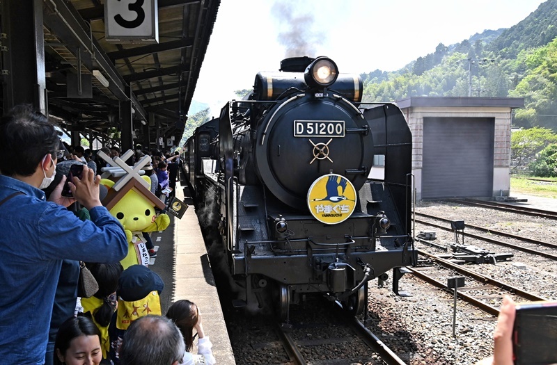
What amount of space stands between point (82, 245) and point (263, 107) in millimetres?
4053

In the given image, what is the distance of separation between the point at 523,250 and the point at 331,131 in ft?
19.9

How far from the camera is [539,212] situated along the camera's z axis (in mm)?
14609

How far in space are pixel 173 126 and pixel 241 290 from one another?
18881mm

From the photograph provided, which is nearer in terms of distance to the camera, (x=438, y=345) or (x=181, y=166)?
(x=438, y=345)

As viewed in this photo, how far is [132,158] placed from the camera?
32.0 feet

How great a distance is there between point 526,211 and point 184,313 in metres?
14.9

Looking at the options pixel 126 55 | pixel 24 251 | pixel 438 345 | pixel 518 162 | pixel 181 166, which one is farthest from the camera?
pixel 518 162

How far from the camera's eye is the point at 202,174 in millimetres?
11000

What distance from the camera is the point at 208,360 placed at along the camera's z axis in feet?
8.46

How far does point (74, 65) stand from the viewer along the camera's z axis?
7.57 meters

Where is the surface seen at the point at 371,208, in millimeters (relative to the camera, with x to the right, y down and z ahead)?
(1143, 325, 5727)

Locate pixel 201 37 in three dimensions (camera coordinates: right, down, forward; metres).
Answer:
(-1.28, -2.42, 7.75)

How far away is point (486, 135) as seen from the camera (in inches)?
755

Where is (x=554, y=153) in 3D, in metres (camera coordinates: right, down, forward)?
(19.50, -2.02, 32.91)

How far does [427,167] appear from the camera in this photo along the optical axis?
63.1ft

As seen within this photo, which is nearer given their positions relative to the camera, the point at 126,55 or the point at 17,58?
the point at 17,58

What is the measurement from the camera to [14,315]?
5.85ft

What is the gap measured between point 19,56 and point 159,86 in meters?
9.19

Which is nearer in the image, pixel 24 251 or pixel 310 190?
pixel 24 251

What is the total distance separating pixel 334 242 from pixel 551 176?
1278 inches

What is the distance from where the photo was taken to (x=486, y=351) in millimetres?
4727

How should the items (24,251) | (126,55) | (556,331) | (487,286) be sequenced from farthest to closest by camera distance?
(126,55), (487,286), (24,251), (556,331)
